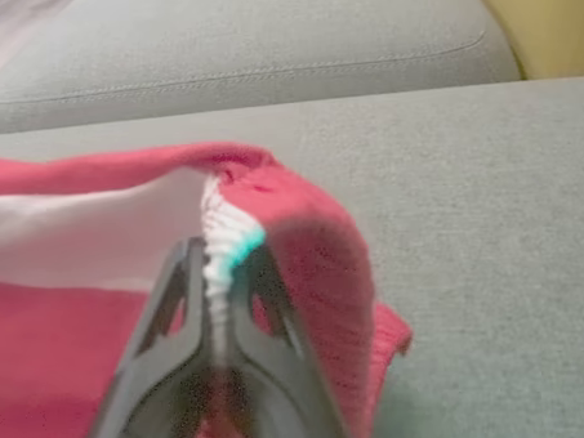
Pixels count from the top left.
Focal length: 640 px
Would you say the surface at 576,280 sits under 20 centimetres away from the camera? Write 1 for yes and 0 for no.
Answer: 0
how far behind the surface at 449,339, depth-wise, is the surface at 508,222? Use a full sentence.
Answer: Depth-wise, the surface at 508,222 exceeds the surface at 449,339 by 5.0 centimetres.
What is the distance between the camera and the surface at 105,219? Use a full sentence.
Answer: The z-distance from the camera to the surface at 105,219 is 11.7 centimetres.
How far from the surface at 117,174 is the surface at 508,222? Use a full sentence.
Answer: The segment joining the surface at 508,222 and the surface at 117,174 has a length of 19.5 centimetres.
In terms of distance from the camera, does the surface at 76,94 exceed the surface at 117,174? Write 1 for yes and 0 for no.
Answer: 1
